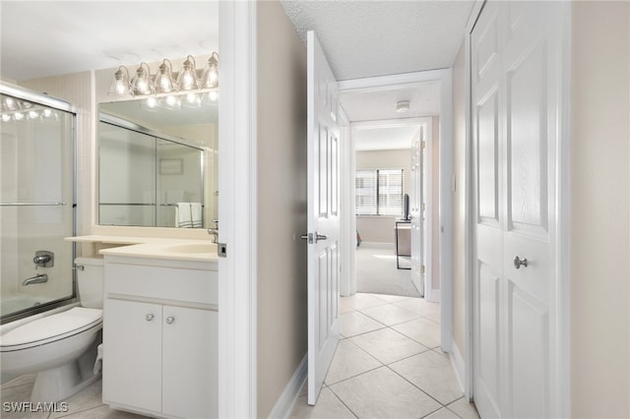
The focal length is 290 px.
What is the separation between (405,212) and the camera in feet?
21.1

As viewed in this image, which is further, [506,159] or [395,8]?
[395,8]

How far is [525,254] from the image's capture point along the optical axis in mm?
1006

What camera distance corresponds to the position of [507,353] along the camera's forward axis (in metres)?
1.17

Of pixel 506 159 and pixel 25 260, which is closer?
pixel 506 159

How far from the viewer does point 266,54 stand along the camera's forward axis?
1.31m

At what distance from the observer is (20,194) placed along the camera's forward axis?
2213 mm

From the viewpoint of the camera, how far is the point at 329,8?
152 cm

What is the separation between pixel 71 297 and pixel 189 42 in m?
2.19

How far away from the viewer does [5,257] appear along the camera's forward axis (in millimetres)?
2160

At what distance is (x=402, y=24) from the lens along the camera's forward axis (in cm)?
166

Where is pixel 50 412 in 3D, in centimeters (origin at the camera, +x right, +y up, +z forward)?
(-143, -110, 158)

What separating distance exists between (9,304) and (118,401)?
1.43 meters

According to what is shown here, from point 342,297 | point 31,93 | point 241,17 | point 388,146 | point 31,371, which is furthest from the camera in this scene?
point 388,146

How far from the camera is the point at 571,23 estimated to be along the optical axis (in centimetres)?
74

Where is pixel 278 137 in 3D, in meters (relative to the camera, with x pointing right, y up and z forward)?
(-0.19, 0.37, 1.48)

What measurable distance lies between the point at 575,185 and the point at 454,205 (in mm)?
1404

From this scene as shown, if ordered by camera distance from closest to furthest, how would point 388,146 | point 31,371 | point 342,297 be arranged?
point 31,371 < point 342,297 < point 388,146

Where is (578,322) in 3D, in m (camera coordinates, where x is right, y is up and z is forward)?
(0.65, -0.28, 0.72)

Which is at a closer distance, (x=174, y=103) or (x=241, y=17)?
(x=241, y=17)

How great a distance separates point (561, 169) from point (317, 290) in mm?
1231

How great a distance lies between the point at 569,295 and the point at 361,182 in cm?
692

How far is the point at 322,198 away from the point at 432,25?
3.87 ft
